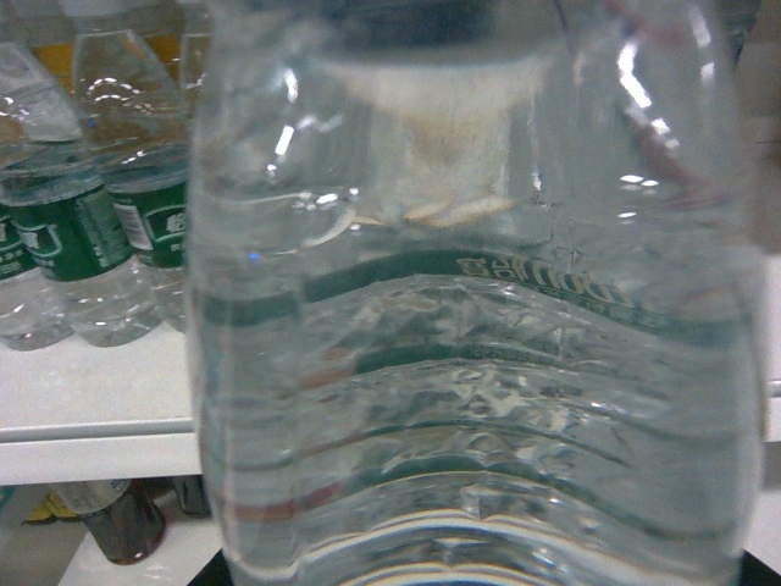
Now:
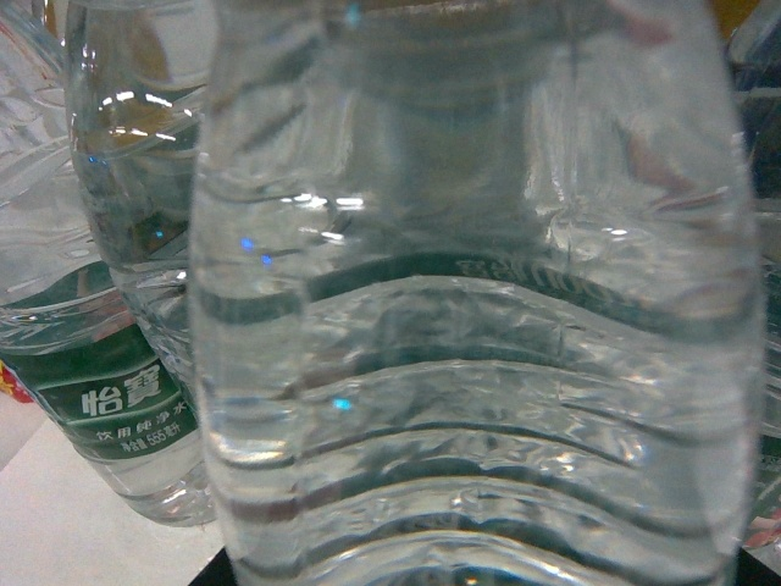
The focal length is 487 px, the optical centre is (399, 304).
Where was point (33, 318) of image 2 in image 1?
out of view
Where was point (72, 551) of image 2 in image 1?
out of view
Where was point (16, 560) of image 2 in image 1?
out of view
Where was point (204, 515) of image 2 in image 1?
[43, 338]
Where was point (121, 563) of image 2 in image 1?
out of view
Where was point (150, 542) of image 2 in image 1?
[9, 358]
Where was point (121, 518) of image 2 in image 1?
out of view
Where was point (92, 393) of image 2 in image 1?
out of view
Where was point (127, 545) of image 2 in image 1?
out of view
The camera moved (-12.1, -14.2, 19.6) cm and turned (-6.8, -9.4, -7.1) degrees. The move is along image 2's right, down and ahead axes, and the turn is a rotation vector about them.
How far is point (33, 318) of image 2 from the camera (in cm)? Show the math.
Same point in image 1: out of view, so can't triangulate
Depth by eye ≈ 13.1 cm
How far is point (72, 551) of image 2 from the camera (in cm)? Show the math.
Same point in image 1: out of view, so can't triangulate
Depth by eye ≈ 21.1 cm
